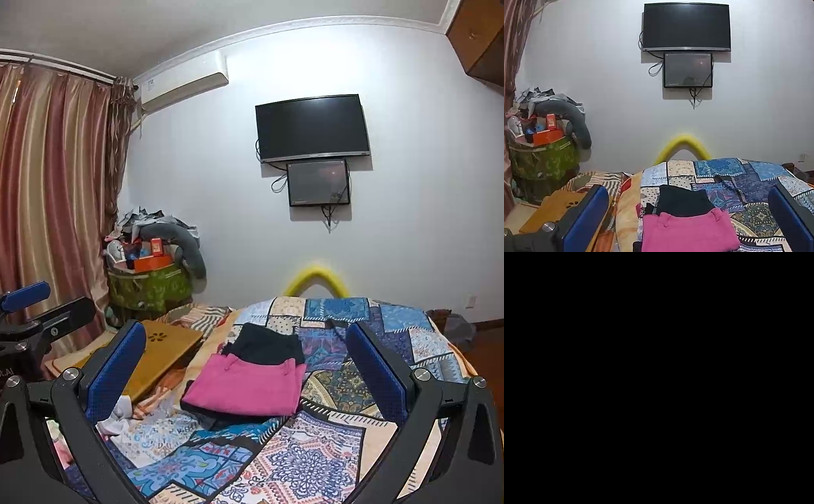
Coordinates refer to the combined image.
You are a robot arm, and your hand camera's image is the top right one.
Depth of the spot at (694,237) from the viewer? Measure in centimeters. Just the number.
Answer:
44.0
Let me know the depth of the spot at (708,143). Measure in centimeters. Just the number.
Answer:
167.3
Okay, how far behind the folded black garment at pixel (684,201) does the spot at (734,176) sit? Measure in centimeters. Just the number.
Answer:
21.1
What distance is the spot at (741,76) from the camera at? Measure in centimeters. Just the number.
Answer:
153.5
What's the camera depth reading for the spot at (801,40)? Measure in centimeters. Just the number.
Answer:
139.5
